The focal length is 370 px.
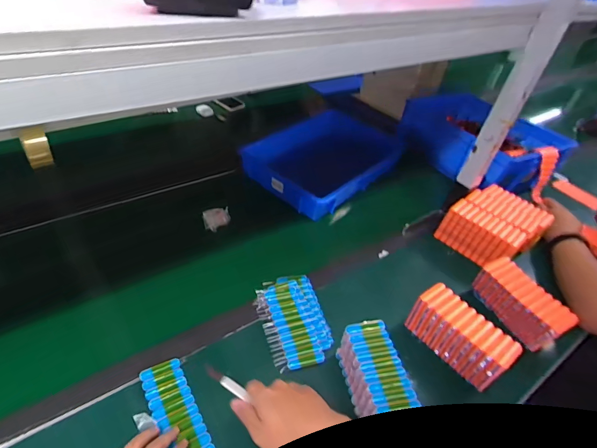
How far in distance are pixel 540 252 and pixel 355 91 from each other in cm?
95.5

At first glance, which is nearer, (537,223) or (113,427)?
(113,427)

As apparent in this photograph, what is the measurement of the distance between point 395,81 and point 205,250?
3.239ft

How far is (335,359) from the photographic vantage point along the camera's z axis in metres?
0.648

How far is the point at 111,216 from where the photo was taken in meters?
0.738

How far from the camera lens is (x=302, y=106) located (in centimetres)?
170.9

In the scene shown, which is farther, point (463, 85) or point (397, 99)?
point (397, 99)

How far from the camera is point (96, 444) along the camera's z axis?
48.0 centimetres

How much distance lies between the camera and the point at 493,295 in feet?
2.537

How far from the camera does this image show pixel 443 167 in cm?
122.7

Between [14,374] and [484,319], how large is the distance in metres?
0.821

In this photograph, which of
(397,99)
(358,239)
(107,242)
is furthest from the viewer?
(397,99)

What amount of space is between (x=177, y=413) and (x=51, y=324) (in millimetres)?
343

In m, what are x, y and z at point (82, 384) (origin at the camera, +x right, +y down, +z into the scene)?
(-0.347, 0.258, 0.562)

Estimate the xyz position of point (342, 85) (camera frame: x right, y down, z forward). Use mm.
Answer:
(182, -587, 1592)

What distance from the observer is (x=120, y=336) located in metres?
0.740

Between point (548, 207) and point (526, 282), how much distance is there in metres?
0.422

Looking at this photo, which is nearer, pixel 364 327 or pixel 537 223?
pixel 364 327

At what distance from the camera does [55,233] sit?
0.671 metres

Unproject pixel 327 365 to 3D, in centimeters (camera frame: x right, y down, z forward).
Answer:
(4.7, 23.8, 62.9)

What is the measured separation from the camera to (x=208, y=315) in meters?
0.862

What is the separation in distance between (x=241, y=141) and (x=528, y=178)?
3.140 ft

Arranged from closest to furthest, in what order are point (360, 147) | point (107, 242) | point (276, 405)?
point (276, 405), point (107, 242), point (360, 147)
